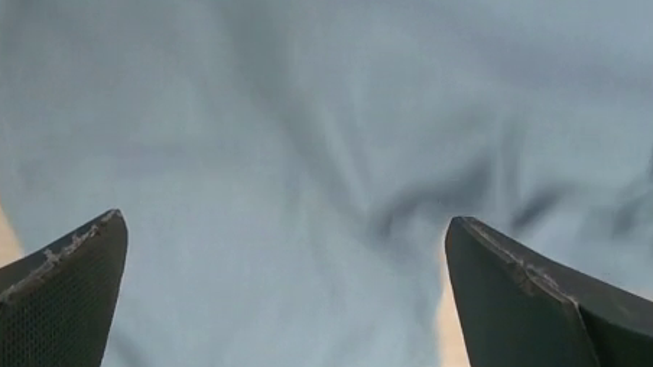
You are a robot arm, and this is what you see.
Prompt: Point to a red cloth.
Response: Can't see any red cloth

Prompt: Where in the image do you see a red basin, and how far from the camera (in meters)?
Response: Red basin not visible

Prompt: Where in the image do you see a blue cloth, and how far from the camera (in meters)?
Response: <346, 26>, 0.273 meters

